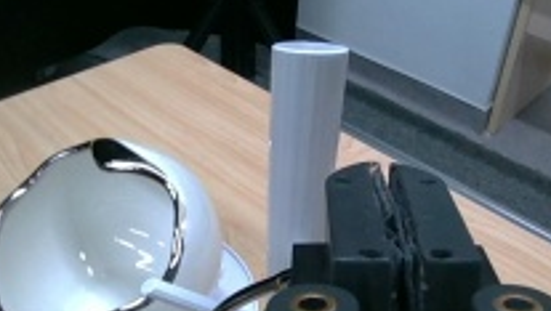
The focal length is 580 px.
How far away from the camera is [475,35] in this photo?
153.5 cm

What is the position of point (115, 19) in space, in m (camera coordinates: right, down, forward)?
(-0.402, -0.346, 1.532)

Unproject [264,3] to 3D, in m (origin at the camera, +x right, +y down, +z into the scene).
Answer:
(-0.027, -0.460, 1.785)

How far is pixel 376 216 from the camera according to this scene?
0.092 m

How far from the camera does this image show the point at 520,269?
433 mm

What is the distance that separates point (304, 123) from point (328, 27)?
178.1cm

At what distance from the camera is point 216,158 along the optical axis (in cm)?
54.6

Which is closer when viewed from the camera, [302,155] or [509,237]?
[302,155]

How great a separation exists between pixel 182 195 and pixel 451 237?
0.829 feet

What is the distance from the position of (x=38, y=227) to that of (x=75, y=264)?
35 millimetres

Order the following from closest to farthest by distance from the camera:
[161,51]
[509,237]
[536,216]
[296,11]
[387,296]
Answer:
[387,296] < [509,237] < [161,51] < [536,216] < [296,11]

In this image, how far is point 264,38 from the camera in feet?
5.810

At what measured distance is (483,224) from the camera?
0.475 meters

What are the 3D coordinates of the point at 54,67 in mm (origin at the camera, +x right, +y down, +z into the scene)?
(-529, -212, 1461)

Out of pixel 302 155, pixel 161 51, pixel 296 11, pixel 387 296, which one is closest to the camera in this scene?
pixel 387 296

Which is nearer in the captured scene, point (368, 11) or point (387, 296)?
point (387, 296)

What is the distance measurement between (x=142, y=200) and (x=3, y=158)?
221 millimetres

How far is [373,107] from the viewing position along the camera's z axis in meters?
1.754

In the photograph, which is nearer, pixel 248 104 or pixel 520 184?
pixel 248 104

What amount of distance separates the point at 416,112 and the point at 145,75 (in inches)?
47.57

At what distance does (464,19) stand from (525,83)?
0.307m

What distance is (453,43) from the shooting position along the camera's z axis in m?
1.592

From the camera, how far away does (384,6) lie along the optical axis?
5.553 feet
